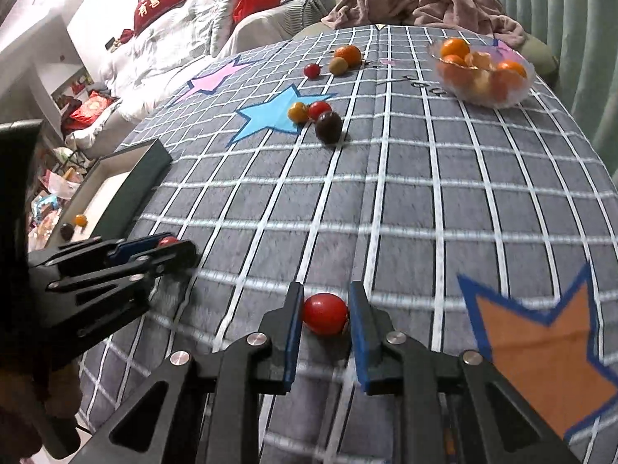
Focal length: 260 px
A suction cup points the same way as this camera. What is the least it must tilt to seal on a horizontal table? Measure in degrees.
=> 37
